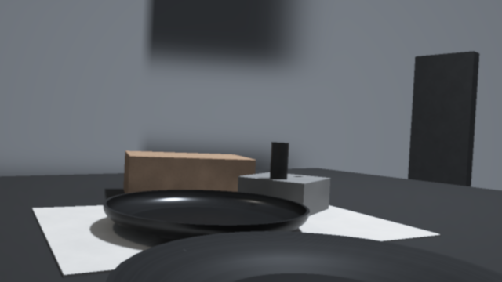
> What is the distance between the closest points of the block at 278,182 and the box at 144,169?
2 cm
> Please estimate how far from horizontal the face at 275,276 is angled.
1 deg
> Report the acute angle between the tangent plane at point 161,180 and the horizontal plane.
90 deg
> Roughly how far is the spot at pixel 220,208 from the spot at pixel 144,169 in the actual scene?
14 cm
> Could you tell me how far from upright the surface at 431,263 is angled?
67 deg
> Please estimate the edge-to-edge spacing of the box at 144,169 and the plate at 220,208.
7 cm
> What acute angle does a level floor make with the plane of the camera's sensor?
89 deg
